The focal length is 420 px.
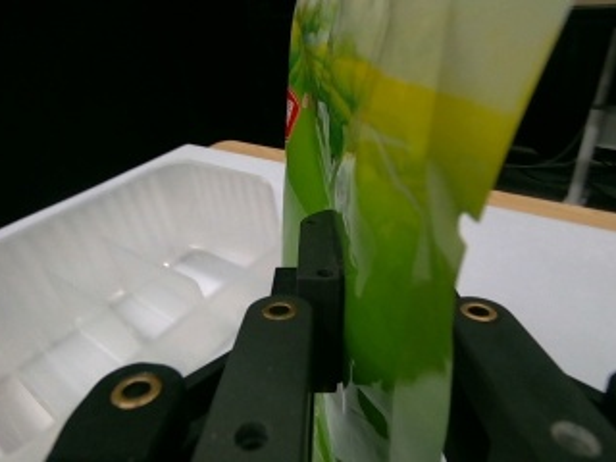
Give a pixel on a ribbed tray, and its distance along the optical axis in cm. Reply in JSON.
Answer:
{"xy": [76, 318], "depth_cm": 33.5}

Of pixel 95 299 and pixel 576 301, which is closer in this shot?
pixel 576 301

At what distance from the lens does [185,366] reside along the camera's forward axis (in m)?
0.27

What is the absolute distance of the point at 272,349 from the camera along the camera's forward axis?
6.6cm

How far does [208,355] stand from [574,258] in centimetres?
29.7

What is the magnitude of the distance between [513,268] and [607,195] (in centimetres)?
171.1

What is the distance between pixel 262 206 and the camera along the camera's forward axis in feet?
1.09

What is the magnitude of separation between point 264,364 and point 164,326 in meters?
0.29

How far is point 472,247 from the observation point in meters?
0.36

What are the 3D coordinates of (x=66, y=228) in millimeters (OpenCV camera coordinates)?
(-187, -2, 326)

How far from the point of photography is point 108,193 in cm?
34.9

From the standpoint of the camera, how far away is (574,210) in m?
0.40

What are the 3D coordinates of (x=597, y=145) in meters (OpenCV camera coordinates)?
(1.028, -0.304, 1.448)

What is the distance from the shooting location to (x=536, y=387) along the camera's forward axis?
0.181ft

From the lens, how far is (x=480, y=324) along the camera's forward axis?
71 mm

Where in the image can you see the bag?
(393, 193)

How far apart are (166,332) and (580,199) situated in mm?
1779

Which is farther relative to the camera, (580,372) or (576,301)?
(576,301)

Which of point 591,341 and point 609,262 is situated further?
point 609,262
